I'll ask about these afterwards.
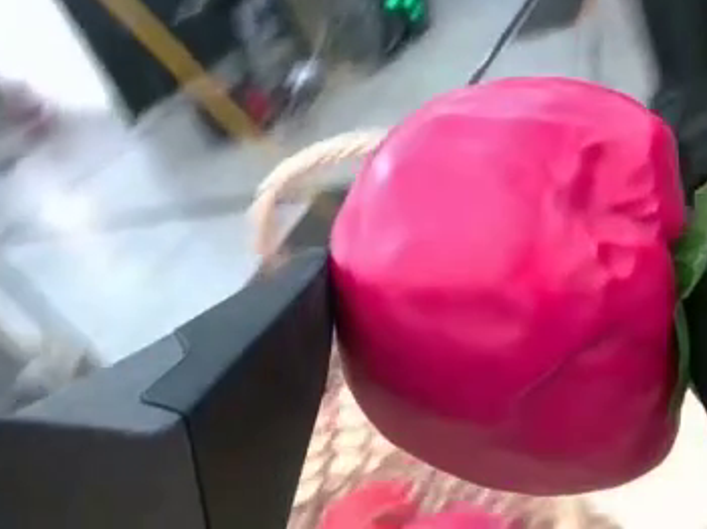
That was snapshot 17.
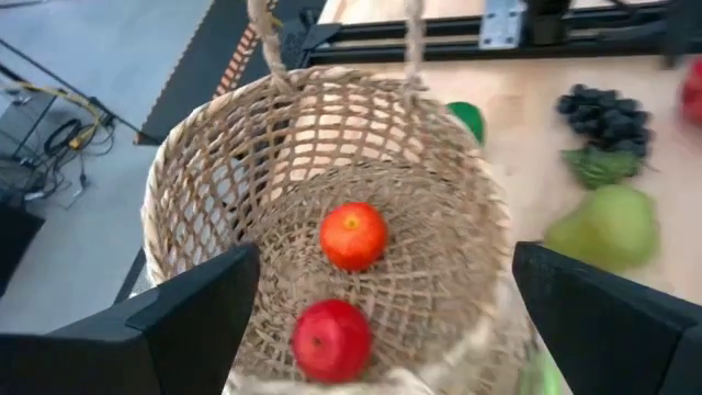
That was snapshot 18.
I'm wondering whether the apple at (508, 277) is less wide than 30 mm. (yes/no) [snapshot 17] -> no
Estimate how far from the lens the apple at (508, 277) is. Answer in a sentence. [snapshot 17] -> It's 88 mm away.
